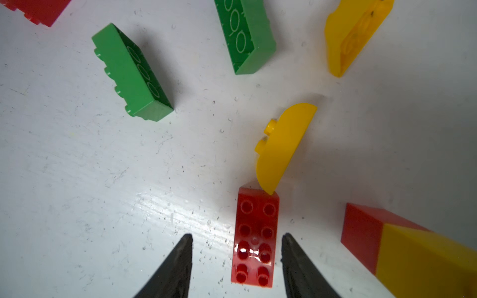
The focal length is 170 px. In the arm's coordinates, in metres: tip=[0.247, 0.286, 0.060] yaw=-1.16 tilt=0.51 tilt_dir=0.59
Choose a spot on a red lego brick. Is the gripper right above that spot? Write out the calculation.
Red lego brick: pixel (257, 205)
Going straight down, the gripper lands at: (241, 225)
Offset right in the image ≈ 0.011 m
Offset up in the image ≈ 0.014 m
Image right, in the arm's axes = (cos(yaw), sin(yaw)) = (cos(-1.16), sin(-1.16)) = (0.399, -0.917)
Image up, in the arm's axes = (-sin(yaw), cos(yaw)) = (0.917, 0.399)
Move = offset right × image right + offset up × image up = 0.011 × (0.399, -0.917) + 0.014 × (0.917, 0.399) = (0.017, -0.005) m
Target = tip + move = (0.247, 0.286) + (0.017, -0.005) = (0.264, 0.281) m
Distance to move = √(0.017² + (-0.005)²) = 0.018 m
Lined up (within 0.02 m)? 0.018 < 0.02, so yes
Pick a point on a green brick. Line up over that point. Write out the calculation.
Green brick: pixel (242, 16)
Going straight down, the gripper lands at: (241, 225)
Offset right in the image ≈ 0.000 m
Offset up in the image ≈ 0.138 m
Image right, in the arm's axes = (cos(yaw), sin(yaw)) = (cos(-1.16), sin(-1.16)) = (0.399, -0.917)
Image up, in the arm's axes = (-sin(yaw), cos(yaw)) = (0.917, 0.399)
Move = offset right × image right + offset up × image up = 0.000 × (0.399, -0.917) + 0.138 × (0.917, 0.399) = (0.127, 0.055) m
Target = tip + move = (0.247, 0.286) + (0.127, 0.055) = (0.374, 0.341) m
Distance to move = √(0.127² + 0.055²) = 0.138 m
Lined up already (within 0.02 m)? 0.138 ≥ 0.02, so no
